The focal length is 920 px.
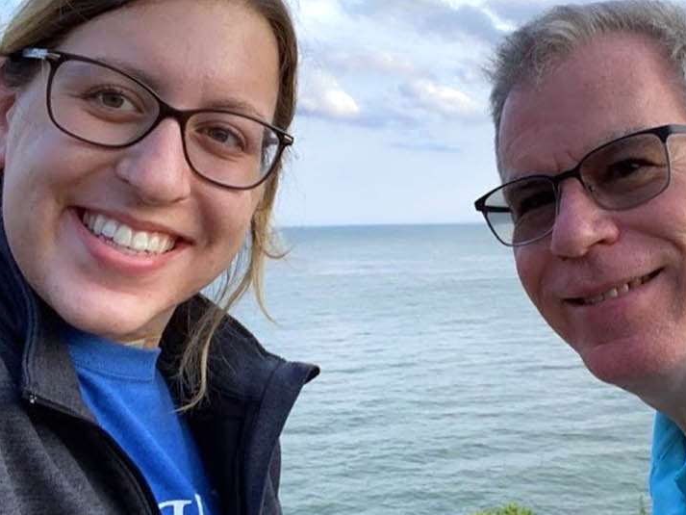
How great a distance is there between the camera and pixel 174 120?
2.14 metres

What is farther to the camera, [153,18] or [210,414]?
[210,414]

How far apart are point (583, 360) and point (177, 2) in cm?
152

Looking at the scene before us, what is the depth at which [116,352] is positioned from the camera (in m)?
2.34

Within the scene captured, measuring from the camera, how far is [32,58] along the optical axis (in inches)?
85.6

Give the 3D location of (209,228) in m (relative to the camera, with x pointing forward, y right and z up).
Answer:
(2.28, -0.32, 0.07)

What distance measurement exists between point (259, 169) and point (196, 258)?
0.27 m

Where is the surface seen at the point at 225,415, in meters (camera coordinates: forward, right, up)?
(2.67, -0.33, -0.45)

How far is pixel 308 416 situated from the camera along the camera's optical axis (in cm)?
3732

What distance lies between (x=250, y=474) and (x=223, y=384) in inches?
13.1

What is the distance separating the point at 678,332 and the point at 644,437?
108 ft

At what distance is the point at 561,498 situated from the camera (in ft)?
89.7

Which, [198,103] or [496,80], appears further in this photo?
[496,80]

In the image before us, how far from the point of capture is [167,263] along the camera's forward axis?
7.34 feet

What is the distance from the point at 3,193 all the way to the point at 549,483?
2871 cm

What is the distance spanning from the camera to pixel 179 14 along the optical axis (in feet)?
7.13

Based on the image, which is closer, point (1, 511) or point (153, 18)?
point (1, 511)

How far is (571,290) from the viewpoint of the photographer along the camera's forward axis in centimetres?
252

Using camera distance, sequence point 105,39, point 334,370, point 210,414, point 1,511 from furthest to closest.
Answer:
point 334,370, point 210,414, point 105,39, point 1,511

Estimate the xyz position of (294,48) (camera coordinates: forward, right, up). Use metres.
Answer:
(2.52, -0.13, 0.57)

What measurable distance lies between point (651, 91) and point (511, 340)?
5797 cm

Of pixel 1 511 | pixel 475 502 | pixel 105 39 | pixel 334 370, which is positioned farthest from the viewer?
pixel 334 370

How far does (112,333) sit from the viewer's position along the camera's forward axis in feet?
7.07
